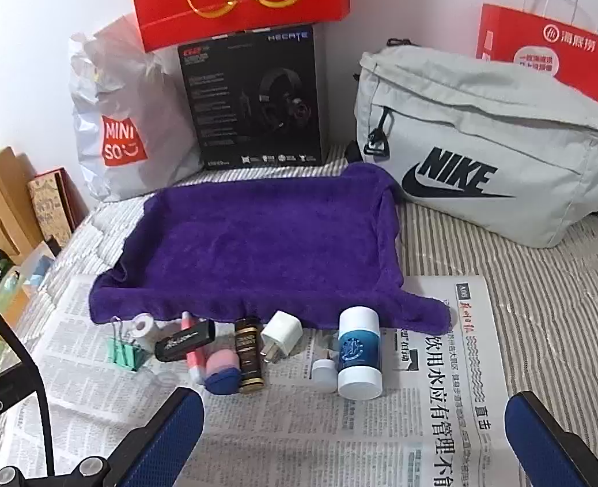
Q: How far does the bottle located at (x=360, y=352) lie from the point of view of this shot? (in inches)
A: 10.6 inches.
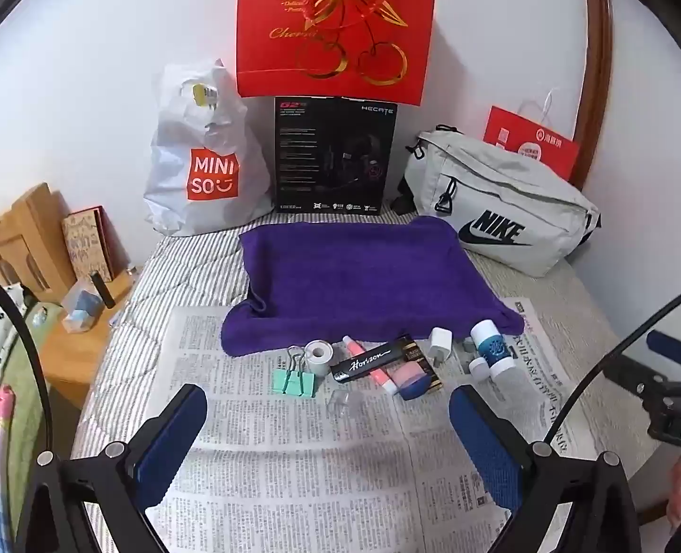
Q: How far does the surface at (x=361, y=93) lie from the point of view of this shot? (in inches)
A: 16.4 inches.
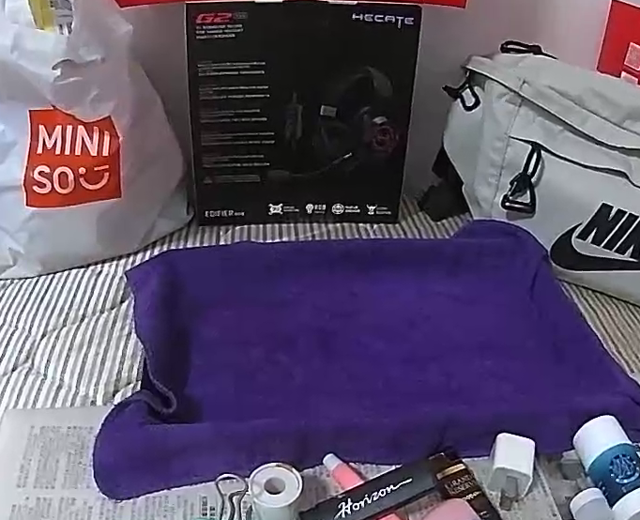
Q: How far does the striped bed located at (x=28, y=351) lie from the point of view of this shot? (in inches)
A: 17.0 inches.
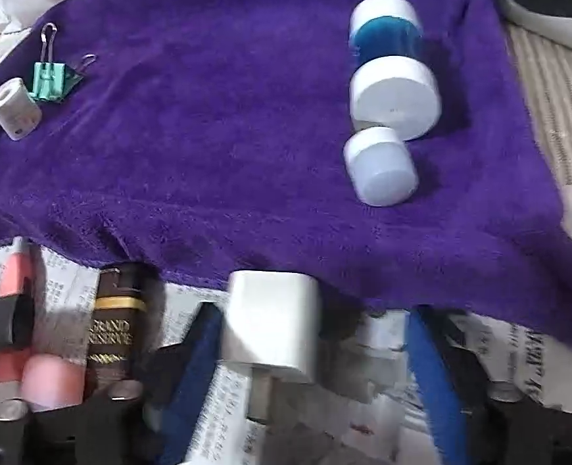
Q: How far does the surface at (x=341, y=181) lie from the point of view of this shot? (in inches)
A: 6.3 inches.
